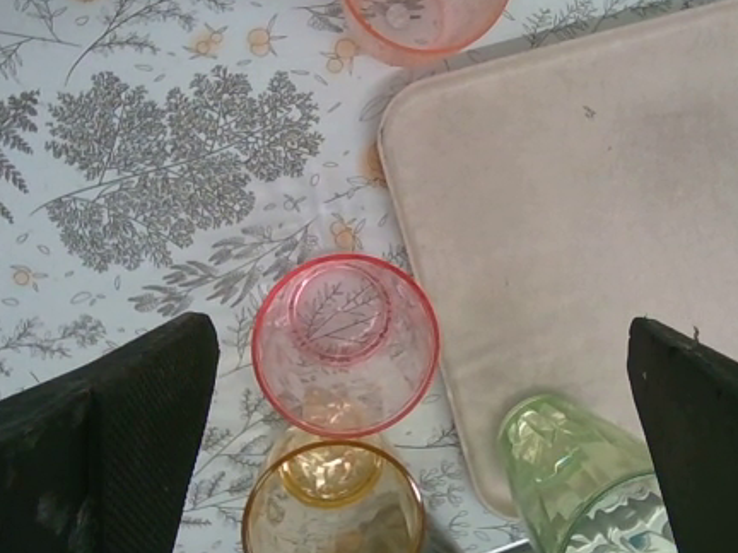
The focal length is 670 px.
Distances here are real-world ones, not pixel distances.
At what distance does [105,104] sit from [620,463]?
1.028ft

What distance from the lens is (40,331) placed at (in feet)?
1.241

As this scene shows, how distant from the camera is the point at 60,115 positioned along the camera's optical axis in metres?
0.364

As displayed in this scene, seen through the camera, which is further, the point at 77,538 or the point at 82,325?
the point at 82,325

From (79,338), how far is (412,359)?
7.25 inches

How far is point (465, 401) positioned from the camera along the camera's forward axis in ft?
1.310

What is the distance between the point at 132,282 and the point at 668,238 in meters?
0.316

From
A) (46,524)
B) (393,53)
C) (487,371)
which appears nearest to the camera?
(46,524)

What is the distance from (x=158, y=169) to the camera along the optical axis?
372 mm

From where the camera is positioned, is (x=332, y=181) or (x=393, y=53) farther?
(x=332, y=181)

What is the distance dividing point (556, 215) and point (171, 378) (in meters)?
0.307

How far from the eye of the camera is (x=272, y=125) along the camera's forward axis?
37.4 centimetres

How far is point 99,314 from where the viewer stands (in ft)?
1.245

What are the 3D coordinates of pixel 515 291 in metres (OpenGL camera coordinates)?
(0.087, -0.008, -0.394)

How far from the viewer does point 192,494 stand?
39.7 cm

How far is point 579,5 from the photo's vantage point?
378mm

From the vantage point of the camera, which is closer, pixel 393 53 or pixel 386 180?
pixel 393 53

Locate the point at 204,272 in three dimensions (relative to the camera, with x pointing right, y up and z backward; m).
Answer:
(-0.092, 0.003, -0.381)

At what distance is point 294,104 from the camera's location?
0.373m

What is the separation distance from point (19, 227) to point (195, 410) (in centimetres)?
28.2

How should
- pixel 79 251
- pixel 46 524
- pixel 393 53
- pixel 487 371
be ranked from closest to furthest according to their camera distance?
pixel 46 524
pixel 393 53
pixel 79 251
pixel 487 371

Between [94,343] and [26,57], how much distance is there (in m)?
0.158

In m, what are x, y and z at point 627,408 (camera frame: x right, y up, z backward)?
(0.161, -0.082, -0.408)
